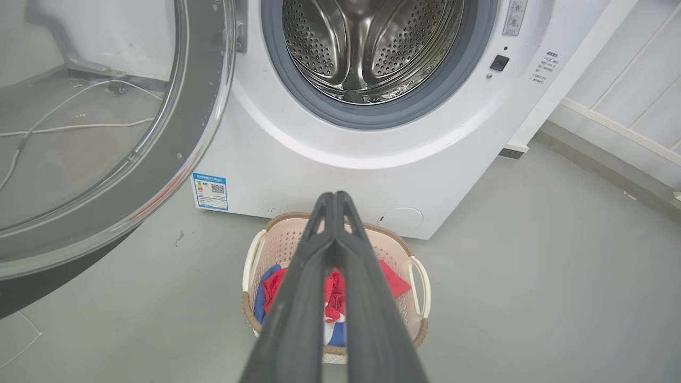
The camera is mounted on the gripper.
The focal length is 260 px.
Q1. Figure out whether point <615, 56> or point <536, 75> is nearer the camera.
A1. point <536, 75>

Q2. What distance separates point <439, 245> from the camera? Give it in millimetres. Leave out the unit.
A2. 746

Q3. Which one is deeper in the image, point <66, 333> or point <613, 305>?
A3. point <613, 305>

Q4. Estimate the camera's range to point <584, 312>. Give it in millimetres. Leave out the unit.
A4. 683

